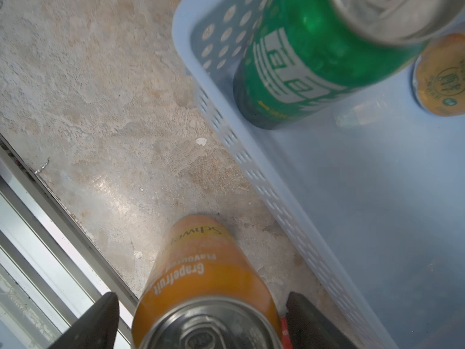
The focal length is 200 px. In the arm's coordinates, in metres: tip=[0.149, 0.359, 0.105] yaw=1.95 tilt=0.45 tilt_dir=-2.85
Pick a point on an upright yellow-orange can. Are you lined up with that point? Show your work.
Upright yellow-orange can: pixel (203, 269)
Spot straight below the gripper: (203, 301)
Error right in the picture ≈ -0.001 m
Error up in the picture ≈ 0.017 m
Picture right, in the arm's axes = (cos(yaw), sin(yaw)) = (cos(1.95), sin(1.95)) = (-0.370, 0.929)
Picture up, in the arm's axes = (-sin(yaw), cos(yaw)) = (-0.929, -0.370)
Move = error right × picture right + error up × picture up = -0.001 × (-0.370, 0.929) + 0.017 × (-0.929, -0.370) = (-0.015, -0.007) m
New position = tip + move = (0.149, 0.359) + (-0.015, -0.007) = (0.134, 0.352) m
Length of the move = √((-0.015)² + (-0.007)²) = 0.017 m
Lined up (within 0.02 m)? 0.017 < 0.02, so yes
